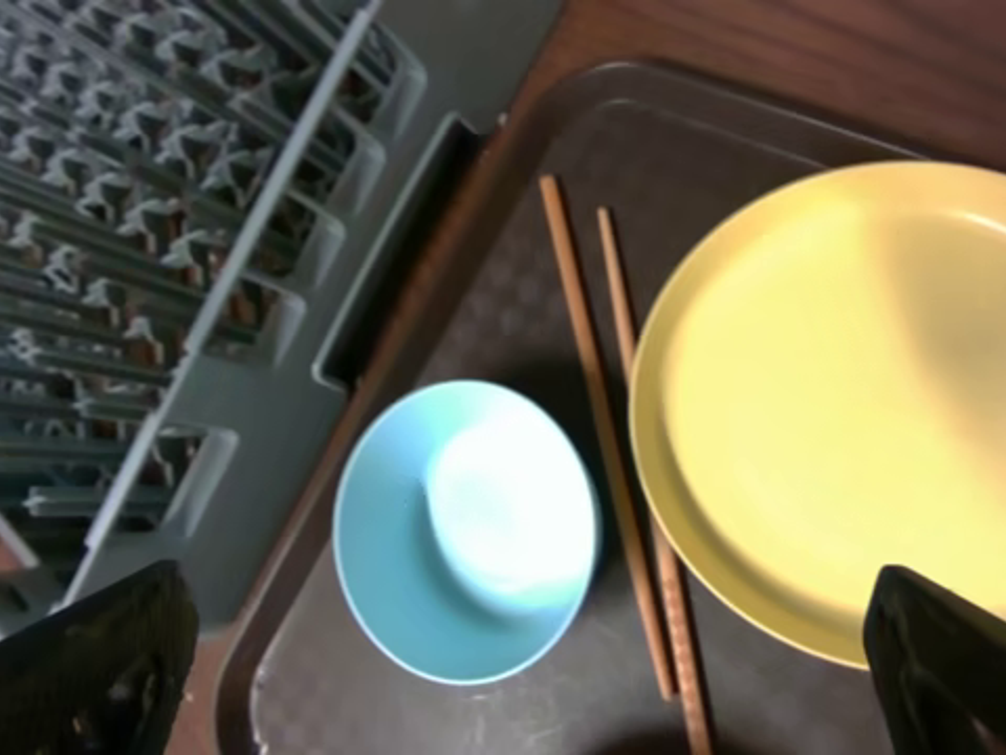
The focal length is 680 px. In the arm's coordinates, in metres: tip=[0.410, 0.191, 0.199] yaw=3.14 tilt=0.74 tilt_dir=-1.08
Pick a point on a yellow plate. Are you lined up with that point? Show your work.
Yellow plate: at (916, 391)
Spot straight below the gripper: (720, 557)
Error right in the picture ≈ 0.077 m
Error up in the picture ≈ 0.063 m
Picture right, in the arm's axes = (cos(yaw), sin(yaw)) = (cos(3.14), sin(3.14)) = (-1.000, 0.002)
Picture up, in the arm's axes = (-sin(yaw), cos(yaw)) = (-0.002, -1.000)
Move = error right * picture right + error up * picture up = 0.077 * (-1.000, 0.002) + 0.063 * (-0.002, -1.000) = (-0.077, -0.063) m
New position = tip + move = (0.410, 0.191) + (-0.077, -0.063) = (0.333, 0.128) m
Length of the move = sqrt((-0.077)^2 + (-0.063)^2) = 0.099 m
Lined up (within 0.02 m)? 0.099 >= 0.02, so no
